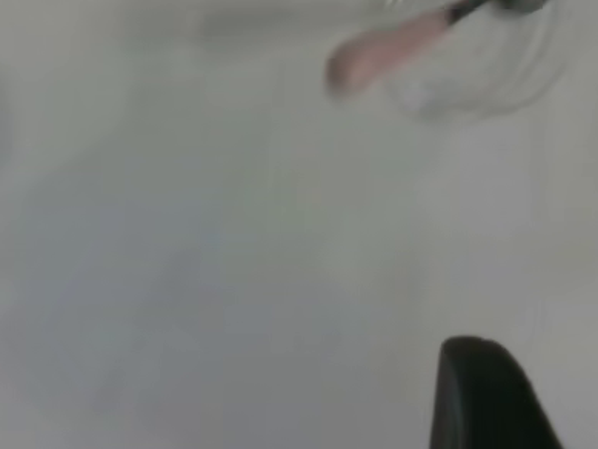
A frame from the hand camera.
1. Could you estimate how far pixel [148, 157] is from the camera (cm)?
26 cm
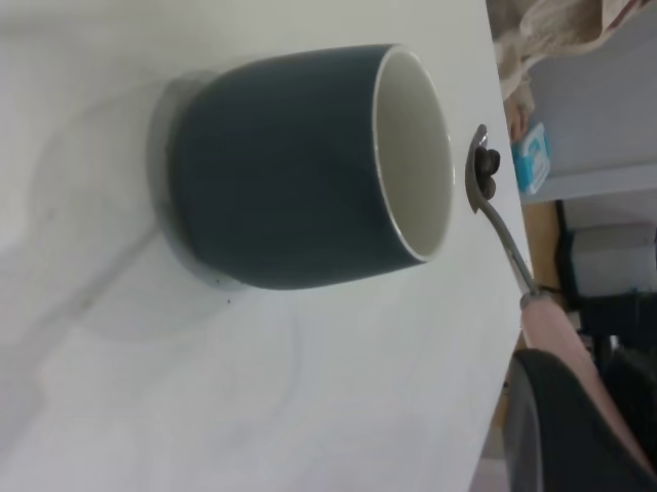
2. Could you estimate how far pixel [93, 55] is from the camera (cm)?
22 cm
